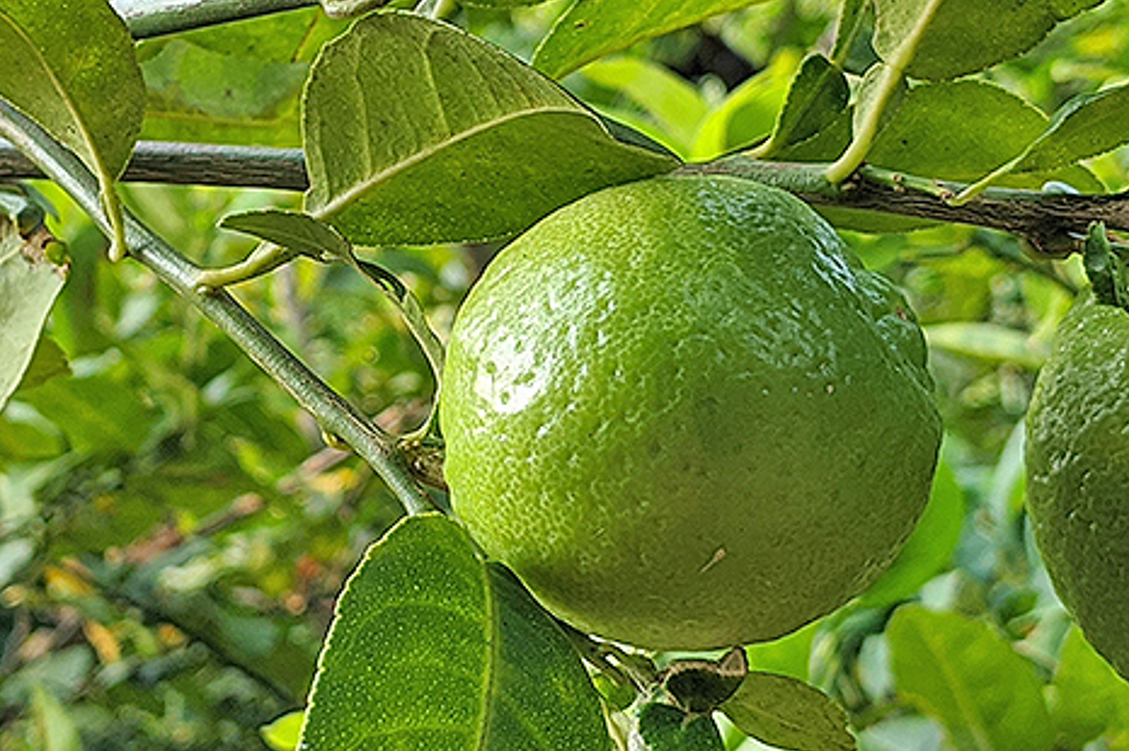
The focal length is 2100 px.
(1) From this vantage point, how far off is the unripe citrus fruit located at x=689, y=413?
Solution: Seen from the camera, the unripe citrus fruit located at x=689, y=413 lies at a depth of 20.6 centimeters.
(2) From this vantage point, how far off is the spot at x=735, y=563?
Solution: Seen from the camera, the spot at x=735, y=563 lies at a depth of 20.6 centimeters.
(3) How far off is the spot at x=364, y=221 from whoever took this picture?
Solution: Seen from the camera, the spot at x=364, y=221 lies at a depth of 22.9 centimeters.
(4) which is deeper the spot at x=1115, y=243 or the spot at x=730, y=304
Solution: Between the spot at x=1115, y=243 and the spot at x=730, y=304, the one lying at greater depth is the spot at x=1115, y=243.
(5) What is the distance between the spot at x=364, y=221 and the unripe citrus fruit located at x=689, y=413, measured point to point?
Solution: The real-world distance between the spot at x=364, y=221 and the unripe citrus fruit located at x=689, y=413 is approximately 4.6 centimeters.
(6) Judging from the image, how far is the spot at x=1115, y=243 from the spot at x=730, y=304?
Solution: Taking depth into account, the spot at x=1115, y=243 and the spot at x=730, y=304 are 6.4 centimeters apart.
